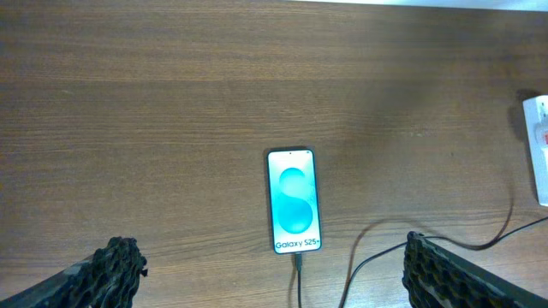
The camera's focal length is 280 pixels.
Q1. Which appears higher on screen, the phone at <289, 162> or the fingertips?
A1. The phone at <289, 162> is higher in the image.

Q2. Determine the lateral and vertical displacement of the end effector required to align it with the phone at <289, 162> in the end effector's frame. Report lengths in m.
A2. Shift 0.024 meters right and 0.134 meters down.

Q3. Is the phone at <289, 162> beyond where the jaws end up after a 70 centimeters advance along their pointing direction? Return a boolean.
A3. false

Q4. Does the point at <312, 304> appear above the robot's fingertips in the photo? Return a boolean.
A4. False.

